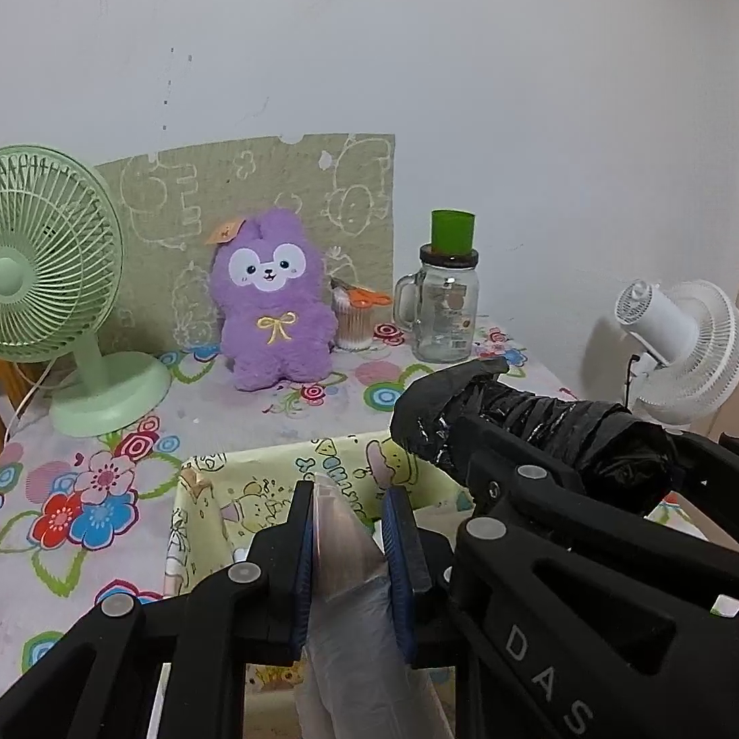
### If this photo were flipped top to bottom, would the green desk fan at (x=25, y=233) appear to the left or right of the purple plush?
Left

### Which way could the green lid slide in the image and risk hitting the purple plush, left or right?
Left

### Facing the camera, which way do I nudge the green desk fan at (x=25, y=233) so it gets nearer the green lid, my right or left?
Left

### With only the camera's flash as light, would the purple plush receive more flash light than the green desk fan at (x=25, y=233)?
No

### If a short strip of tape had to go all the way around its width, which is it more likely to reach around, the purple plush or the green lid?
The green lid

### Would a computed width ratio of the purple plush over the green lid above one be a mistake?
No

